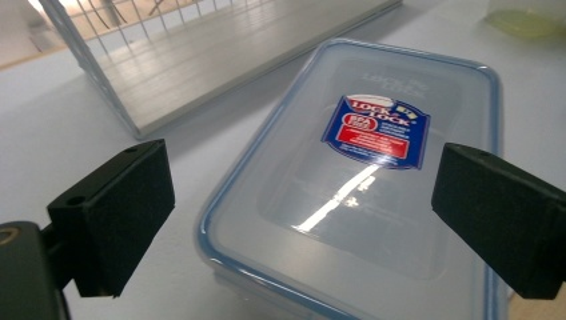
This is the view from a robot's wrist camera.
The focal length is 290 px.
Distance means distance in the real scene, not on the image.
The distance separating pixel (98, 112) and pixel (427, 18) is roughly 42.0cm.
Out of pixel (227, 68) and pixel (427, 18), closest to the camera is pixel (227, 68).
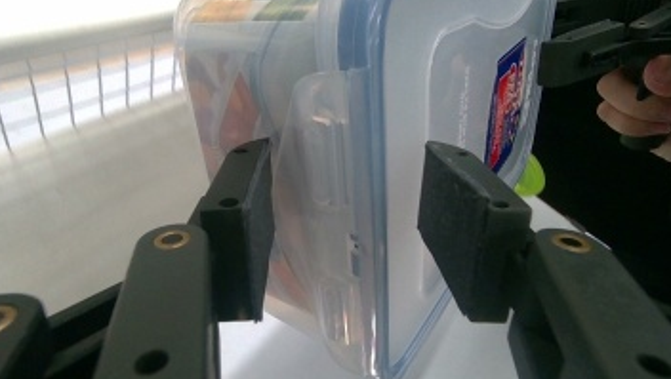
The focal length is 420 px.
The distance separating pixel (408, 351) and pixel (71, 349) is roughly 14.0cm.
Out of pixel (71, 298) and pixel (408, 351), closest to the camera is pixel (408, 351).
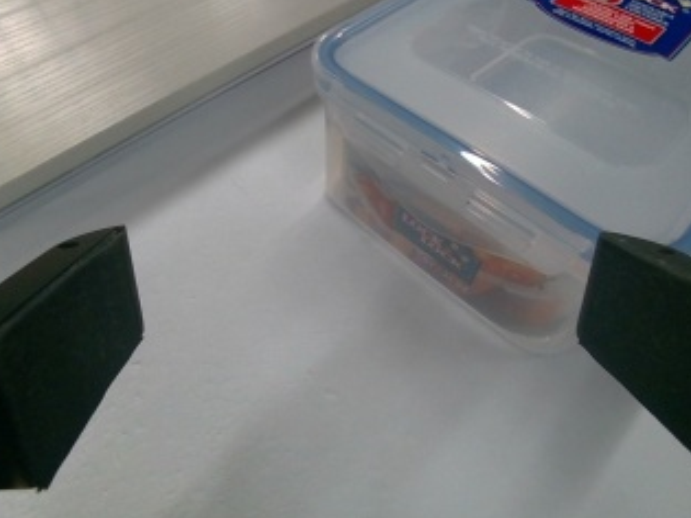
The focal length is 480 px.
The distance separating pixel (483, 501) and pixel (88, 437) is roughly 12.1cm.
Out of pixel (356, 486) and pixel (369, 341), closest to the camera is pixel (356, 486).
